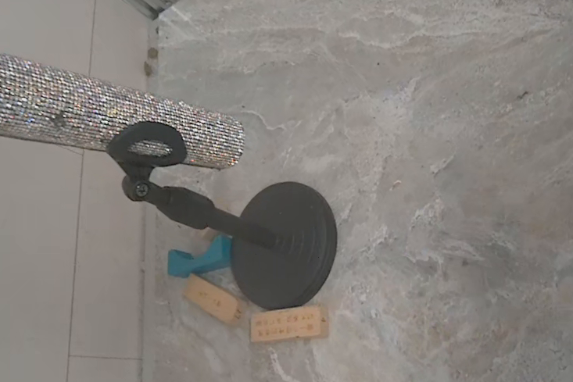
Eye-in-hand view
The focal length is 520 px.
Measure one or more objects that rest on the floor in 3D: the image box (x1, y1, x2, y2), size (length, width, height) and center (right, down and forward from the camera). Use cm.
black microphone stand: [107, 121, 337, 309], [10.8, 10.0, 20.5], [-5.3, 2.3, 41.9] cm

